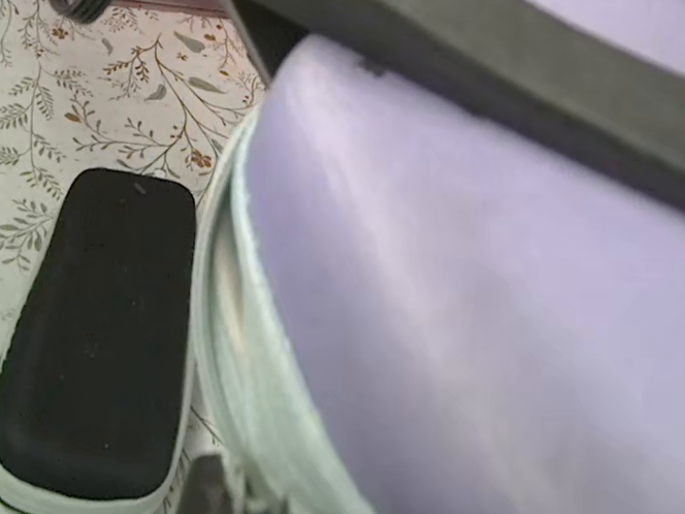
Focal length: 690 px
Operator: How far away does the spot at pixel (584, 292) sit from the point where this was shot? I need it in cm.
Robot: About 7.3 cm.
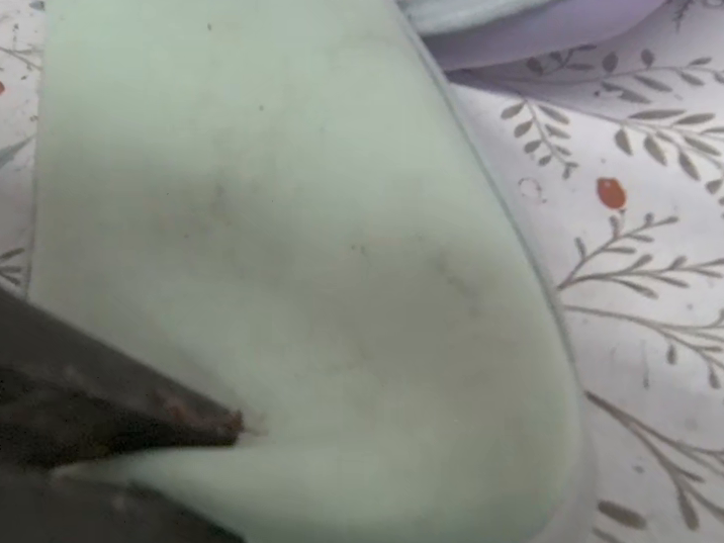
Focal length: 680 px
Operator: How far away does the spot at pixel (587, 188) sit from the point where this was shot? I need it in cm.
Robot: About 16.6 cm.
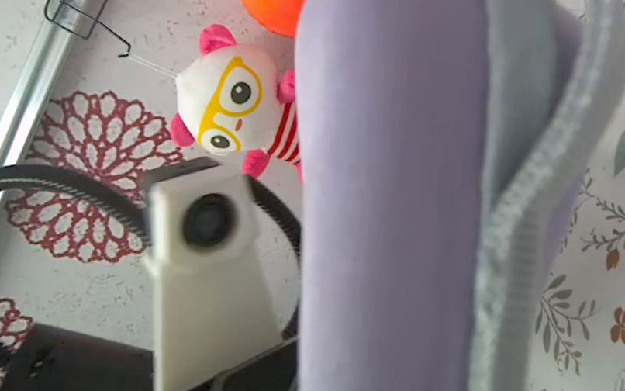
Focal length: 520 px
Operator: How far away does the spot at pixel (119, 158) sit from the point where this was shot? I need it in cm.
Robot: About 70.0 cm.
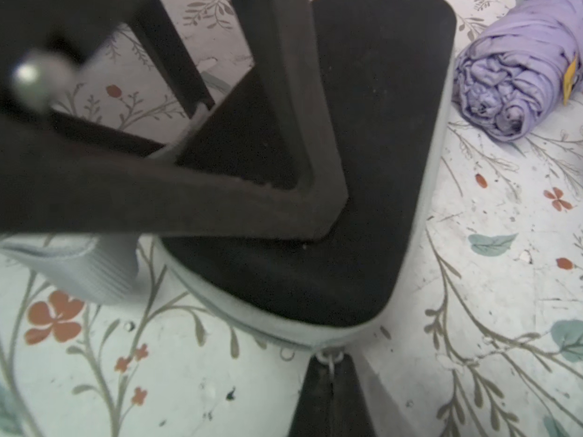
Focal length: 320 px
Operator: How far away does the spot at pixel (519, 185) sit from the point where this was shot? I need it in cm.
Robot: About 15.0 cm.
